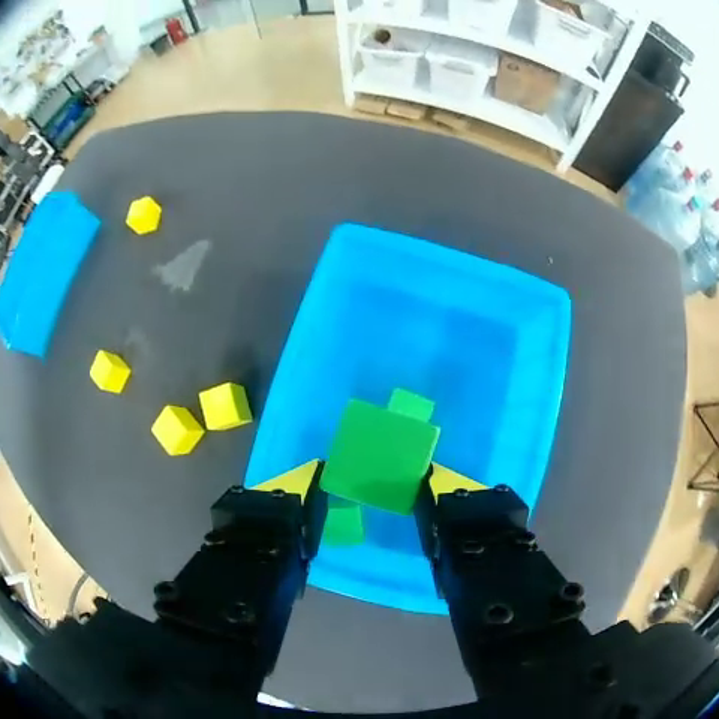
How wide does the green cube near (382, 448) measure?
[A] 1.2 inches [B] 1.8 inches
[A] 1.2 inches
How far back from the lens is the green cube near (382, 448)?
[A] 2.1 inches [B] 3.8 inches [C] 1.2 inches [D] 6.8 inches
[B] 3.8 inches
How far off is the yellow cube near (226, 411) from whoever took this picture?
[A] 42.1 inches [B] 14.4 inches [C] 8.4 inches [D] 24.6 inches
[C] 8.4 inches
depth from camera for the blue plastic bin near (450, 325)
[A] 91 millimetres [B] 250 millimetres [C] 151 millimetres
[B] 250 millimetres
